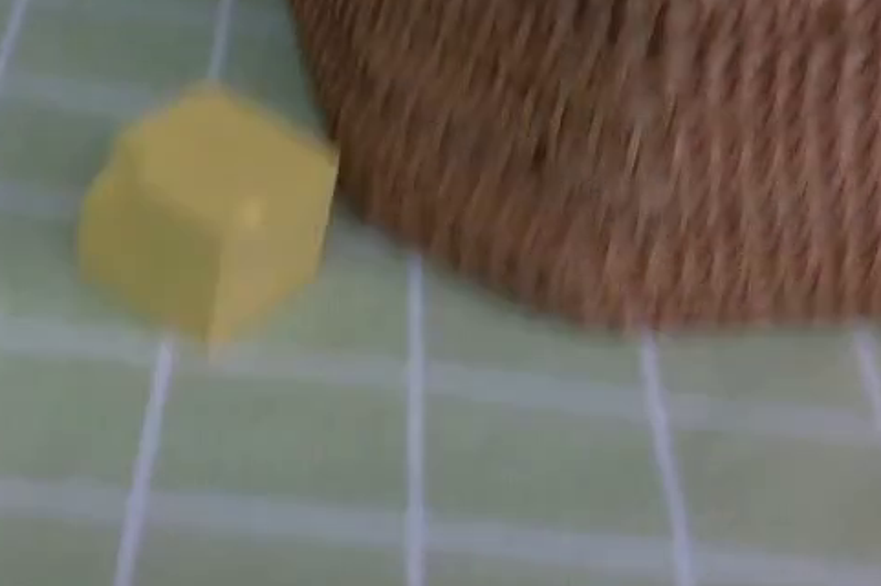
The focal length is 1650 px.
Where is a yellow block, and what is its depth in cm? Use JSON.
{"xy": [206, 213], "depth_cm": 29.8}
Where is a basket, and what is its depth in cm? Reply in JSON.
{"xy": [784, 61], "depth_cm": 29.8}
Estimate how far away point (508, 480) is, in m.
0.296
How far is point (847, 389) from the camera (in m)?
0.329
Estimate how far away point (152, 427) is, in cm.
29.0
